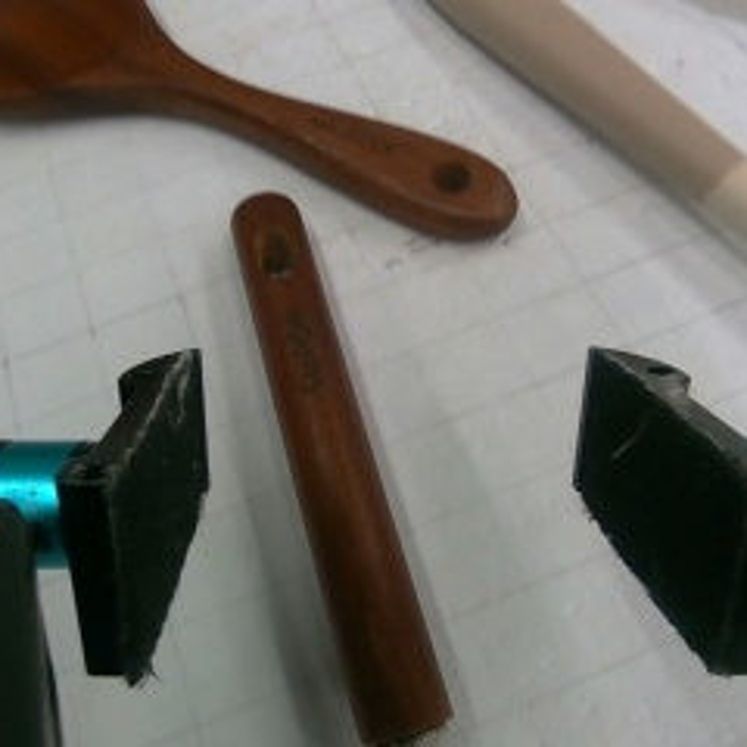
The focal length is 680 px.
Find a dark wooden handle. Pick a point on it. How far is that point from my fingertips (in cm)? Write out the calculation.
Where the fingertips would meet: at (377, 411), depth ≈ 11.2 cm
Dark wooden handle: at (319, 421), depth ≈ 14.4 cm
Ahead = object depth - fingertip depth = 14.4 - 11.2 = 3.2 cm
Right of the fingertips ≈ -1.0 cm
Down from the fingertips ≈ 0.4 cm
Total distance = √(ahead² + right² + down²) = √(3.2² + (-1.0)² + 0.4²) = 3.4 cm
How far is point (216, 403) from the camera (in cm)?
16.4
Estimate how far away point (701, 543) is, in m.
0.075
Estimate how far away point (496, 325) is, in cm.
16.4
